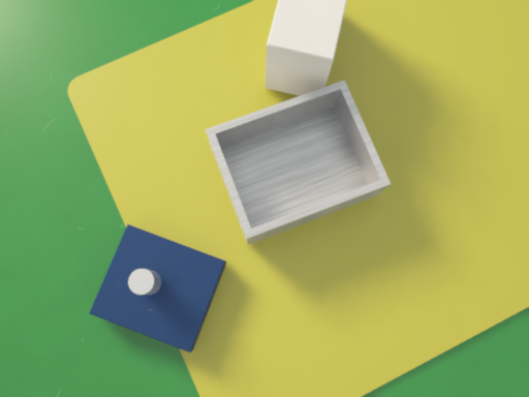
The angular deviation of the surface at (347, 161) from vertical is 90°.
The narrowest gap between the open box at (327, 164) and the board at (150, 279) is 1.7 cm.
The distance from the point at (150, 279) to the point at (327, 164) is 13.1 cm.
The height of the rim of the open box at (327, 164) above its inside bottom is 2.8 cm.
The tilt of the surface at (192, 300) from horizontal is 0°.
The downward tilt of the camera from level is 78°.
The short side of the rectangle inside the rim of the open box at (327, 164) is 6.0 cm.
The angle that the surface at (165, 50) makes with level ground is 0°.
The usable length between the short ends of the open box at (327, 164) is 8.0 cm.
